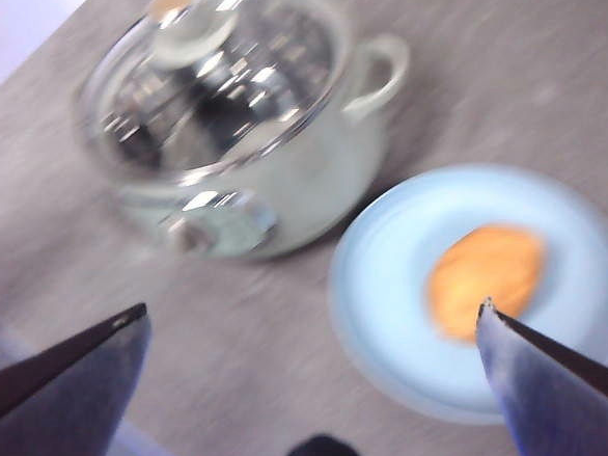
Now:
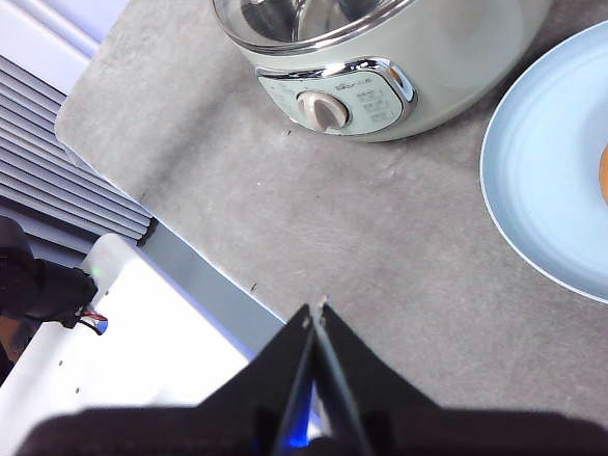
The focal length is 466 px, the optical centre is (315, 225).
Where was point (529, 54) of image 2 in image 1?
[369, 190]
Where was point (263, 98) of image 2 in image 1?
[127, 209]
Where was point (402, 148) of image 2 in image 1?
[265, 266]
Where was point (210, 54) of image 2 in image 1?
[71, 161]
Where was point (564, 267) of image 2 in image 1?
[405, 379]
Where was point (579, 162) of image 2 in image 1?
[411, 284]
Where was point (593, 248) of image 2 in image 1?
[426, 360]
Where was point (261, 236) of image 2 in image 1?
hidden
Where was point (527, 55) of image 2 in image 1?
[367, 190]
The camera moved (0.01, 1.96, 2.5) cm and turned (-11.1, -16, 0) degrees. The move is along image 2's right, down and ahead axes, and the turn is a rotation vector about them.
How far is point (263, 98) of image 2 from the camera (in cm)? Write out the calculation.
Same point in image 1: (127, 209)
Lens distortion: small
Corrected for the turn = (127, 209) rotated by (11.1, 16, 0) degrees = (264, 121)
Shift in y = 121 − 98 = 23 px
Pixels from centre = 121 − 225 = -104 px
Depth = (focal length × move down − pixels from centre × move ahead) / shift = (466 × 1.96 − (-104) × 2.5) / 23 = (913.36 − (-260)) / 23 = 1173.36 / 23 = 51.0 cm
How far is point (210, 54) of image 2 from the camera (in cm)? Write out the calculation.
Same point in image 1: (71, 161)
Lens distortion: small
Corrected for the turn = (71, 161) rotated by (11.1, 16, 0) degrees = (213, 76)
Shift in y = 76 − 54 = 22 px
Pixels from centre = 76 − 225 = -149 px
Depth = (focal length × move down − pixels from centre × move ahead) / shift = (466 × 1.96 − (-149) × 2.5) / 22 = (913.36 − (-372.5)) / 22 = 1285.86 / 22 = 58.4 cm
